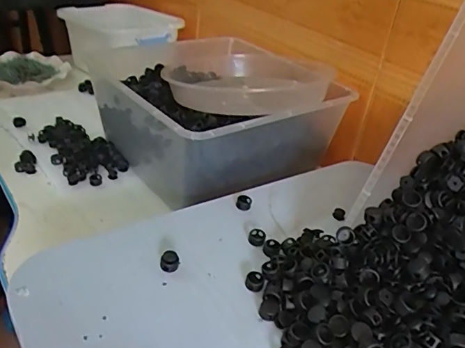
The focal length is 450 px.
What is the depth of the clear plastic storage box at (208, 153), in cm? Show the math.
Endpoints: (101, 121), (358, 96)
True size ~ 38.0 cm
Apparent size = sqrt((358 - 101)**2 + (121 - 96)**2) = 258 px
Depth = focal length * true size / apparent size = 450 * 38.0 / 258 = 66.3 cm
